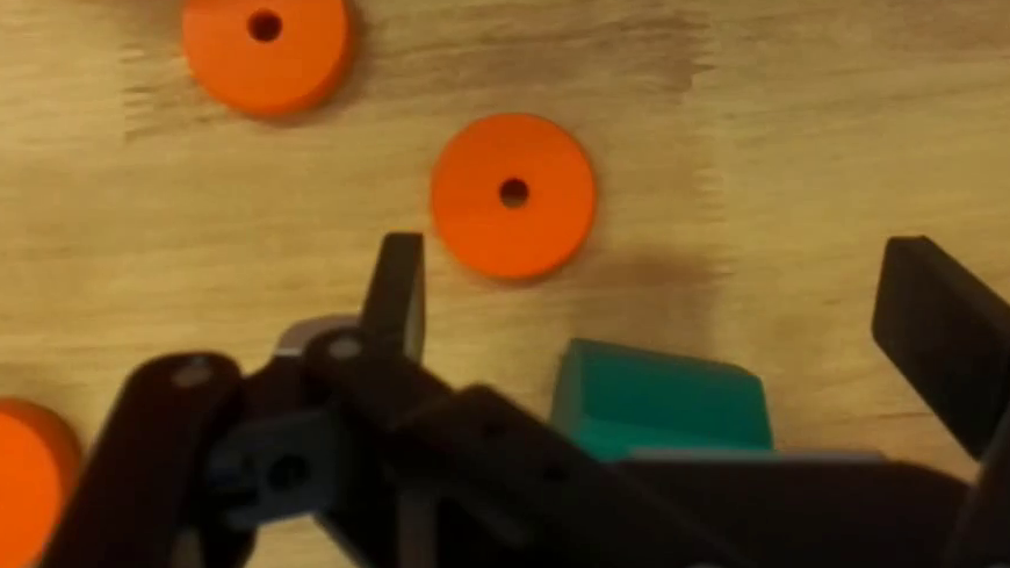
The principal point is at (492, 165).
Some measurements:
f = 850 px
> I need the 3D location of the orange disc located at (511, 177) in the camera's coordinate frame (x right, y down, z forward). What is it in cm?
0.4, 0.2, 18.8
